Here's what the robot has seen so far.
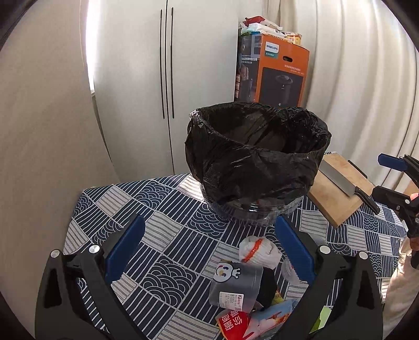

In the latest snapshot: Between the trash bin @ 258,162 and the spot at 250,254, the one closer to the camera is the trash bin @ 258,162.
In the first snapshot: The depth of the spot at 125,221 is 0.29 m.
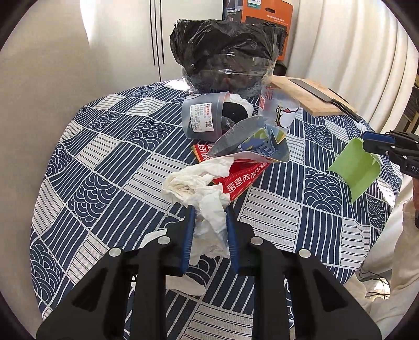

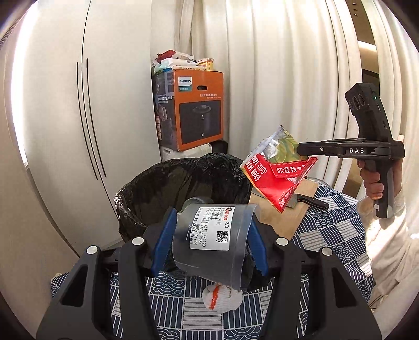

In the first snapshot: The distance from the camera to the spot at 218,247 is 0.27 m.
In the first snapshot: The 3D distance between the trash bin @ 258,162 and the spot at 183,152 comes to 1.13 m.
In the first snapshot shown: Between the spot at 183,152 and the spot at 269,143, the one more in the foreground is the spot at 269,143.
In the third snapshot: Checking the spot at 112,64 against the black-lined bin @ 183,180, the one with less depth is the black-lined bin @ 183,180.
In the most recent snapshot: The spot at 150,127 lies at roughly 1.09 m from the camera.
